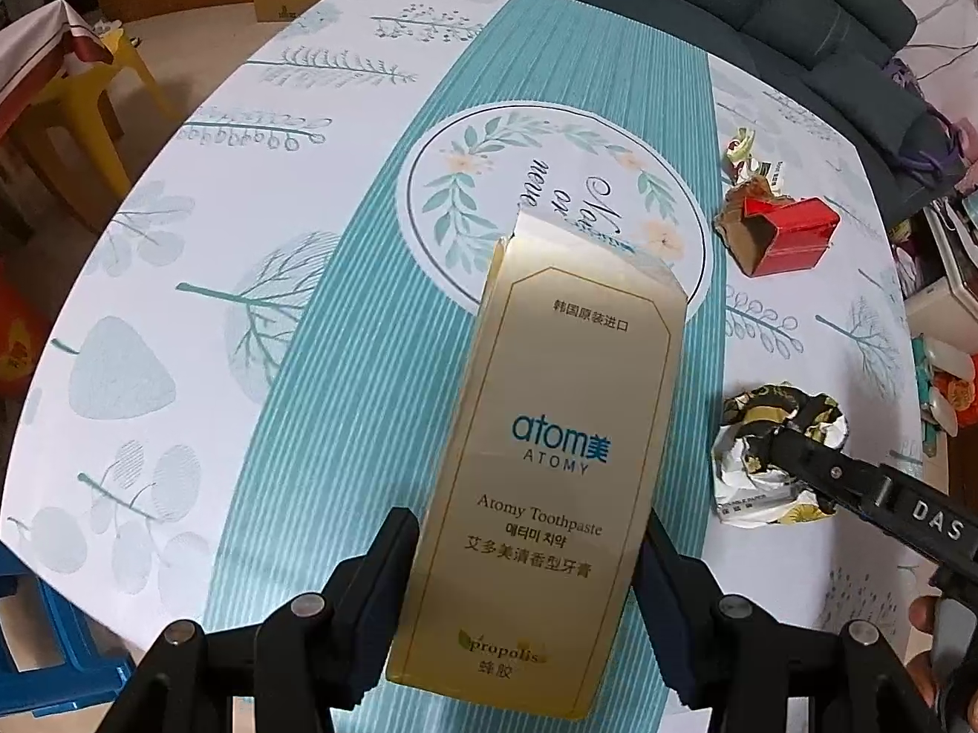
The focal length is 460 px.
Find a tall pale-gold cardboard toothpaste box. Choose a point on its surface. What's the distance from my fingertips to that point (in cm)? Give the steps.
Where the fingertips would meet: pixel (514, 522), depth ≈ 13.1 cm
Tall pale-gold cardboard toothpaste box: pixel (561, 464), depth ≈ 10.2 cm
Forward = object depth - fingertip depth = 10.2 - 13.1 = -2.9 cm
Right of the fingertips ≈ 1.1 cm
Down from the fingertips ≈ -2.1 cm
Total distance = √(forward² + right² + down²) = √((-2.9)² + 1.1² + (-2.1)²) = 3.7 cm
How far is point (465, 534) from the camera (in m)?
0.097
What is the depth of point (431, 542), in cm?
9.6
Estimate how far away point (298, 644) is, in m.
0.064
